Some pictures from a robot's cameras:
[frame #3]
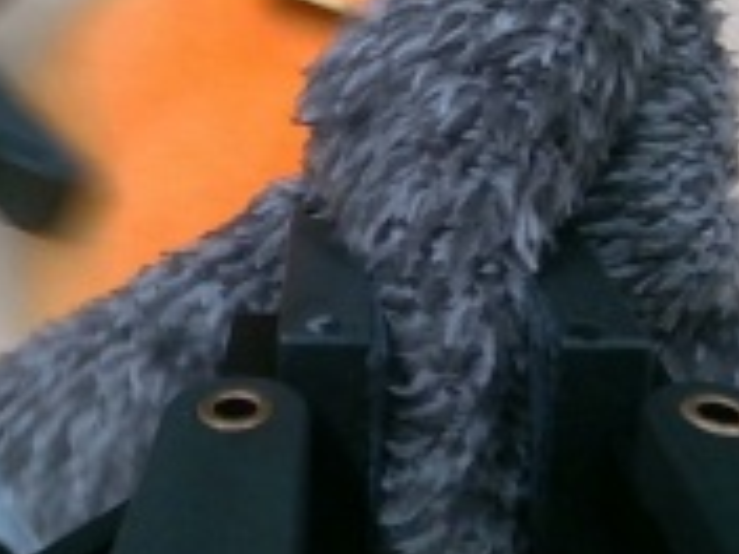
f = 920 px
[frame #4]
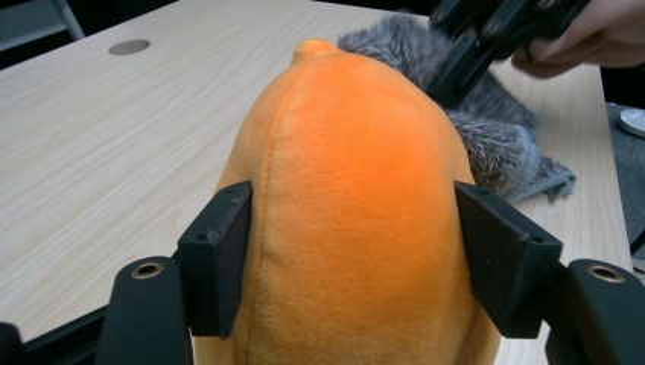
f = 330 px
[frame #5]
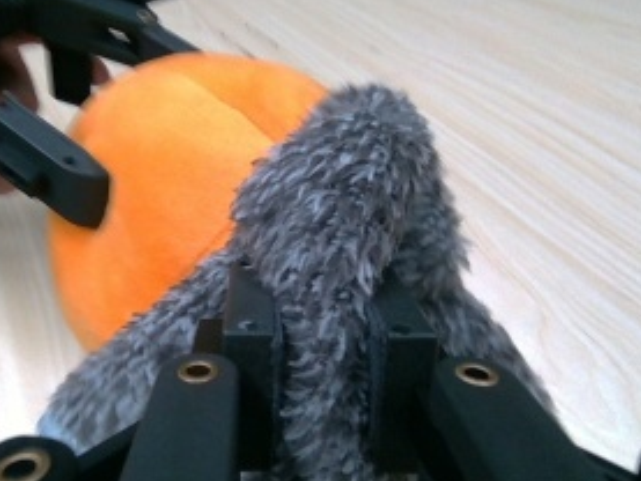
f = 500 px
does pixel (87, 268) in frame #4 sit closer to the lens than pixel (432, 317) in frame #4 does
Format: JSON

{"value": false}

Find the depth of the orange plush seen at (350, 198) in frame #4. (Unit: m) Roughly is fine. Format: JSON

{"value_m": 0.08}

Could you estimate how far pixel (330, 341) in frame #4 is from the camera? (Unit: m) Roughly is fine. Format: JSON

{"value_m": 0.07}

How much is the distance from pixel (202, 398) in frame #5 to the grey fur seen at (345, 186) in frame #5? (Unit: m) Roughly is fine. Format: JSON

{"value_m": 0.04}

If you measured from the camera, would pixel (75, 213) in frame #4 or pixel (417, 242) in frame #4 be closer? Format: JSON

{"value": "pixel (417, 242) in frame #4"}

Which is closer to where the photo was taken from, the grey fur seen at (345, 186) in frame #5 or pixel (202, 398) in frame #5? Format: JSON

{"value": "pixel (202, 398) in frame #5"}

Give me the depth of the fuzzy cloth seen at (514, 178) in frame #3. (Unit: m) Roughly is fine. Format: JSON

{"value_m": 0.08}

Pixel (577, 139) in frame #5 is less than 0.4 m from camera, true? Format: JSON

{"value": true}

